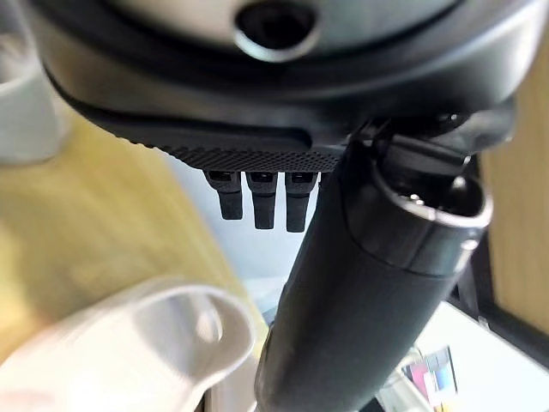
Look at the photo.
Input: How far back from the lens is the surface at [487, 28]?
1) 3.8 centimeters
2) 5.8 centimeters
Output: 1
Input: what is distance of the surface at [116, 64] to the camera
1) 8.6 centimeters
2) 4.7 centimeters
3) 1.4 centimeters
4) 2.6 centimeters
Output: 2
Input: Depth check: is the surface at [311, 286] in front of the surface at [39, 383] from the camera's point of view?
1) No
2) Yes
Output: 2
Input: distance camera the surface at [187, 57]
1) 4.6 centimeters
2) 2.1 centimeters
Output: 1
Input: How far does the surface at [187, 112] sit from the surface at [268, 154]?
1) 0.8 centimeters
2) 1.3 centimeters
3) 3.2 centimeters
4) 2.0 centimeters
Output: 3
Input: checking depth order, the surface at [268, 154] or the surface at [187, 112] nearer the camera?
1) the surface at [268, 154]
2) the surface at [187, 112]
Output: 2
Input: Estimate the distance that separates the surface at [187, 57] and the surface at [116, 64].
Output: 1.4 centimeters.
